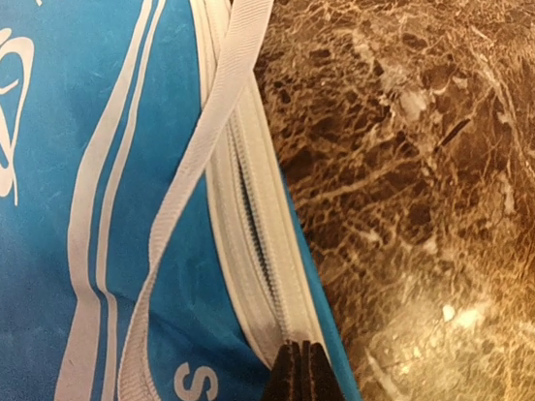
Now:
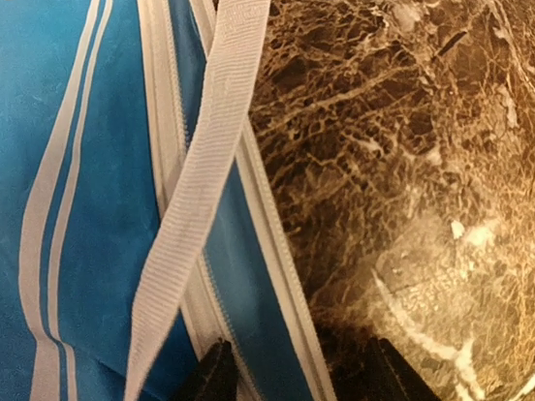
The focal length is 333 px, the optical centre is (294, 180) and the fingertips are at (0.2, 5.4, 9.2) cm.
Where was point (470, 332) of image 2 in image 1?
out of view
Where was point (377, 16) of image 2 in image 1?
[384, 106]
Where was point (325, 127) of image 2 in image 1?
[328, 218]
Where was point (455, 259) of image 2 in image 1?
[444, 339]
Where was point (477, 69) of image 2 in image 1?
[478, 157]
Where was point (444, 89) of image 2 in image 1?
[444, 180]
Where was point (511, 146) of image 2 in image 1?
[506, 232]
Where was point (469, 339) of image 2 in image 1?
out of view
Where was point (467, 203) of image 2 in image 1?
[459, 289]
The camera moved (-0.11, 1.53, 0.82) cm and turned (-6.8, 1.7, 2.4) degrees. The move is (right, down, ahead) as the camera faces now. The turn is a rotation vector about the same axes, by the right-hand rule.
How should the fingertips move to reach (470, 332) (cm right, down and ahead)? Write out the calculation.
Match in image 1: out of view, so can't triangulate
Depth by eye ≈ 9.5 cm
Right of the camera ≈ 6.0 cm
Down from the camera ≈ 5.2 cm
Offset = (right, down, depth) - fingertips = (6.0, 5.2, 9.5) - (0.2, 5.4, 9.2) = (5.8, -0.2, 0.3) cm
Between the fingers? no
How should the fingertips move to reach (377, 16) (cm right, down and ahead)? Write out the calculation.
Match in image 1: (384, 106)
Lens distortion: too large to triangulate
Depth by eye ≈ 10.4 cm
Right of the camera ≈ 2.9 cm
Down from the camera ≈ -5.7 cm
Offset = (right, down, depth) - fingertips = (2.9, -5.7, 10.4) - (0.2, 5.4, 9.2) = (2.7, -11.1, 1.2) cm
Between the fingers? no
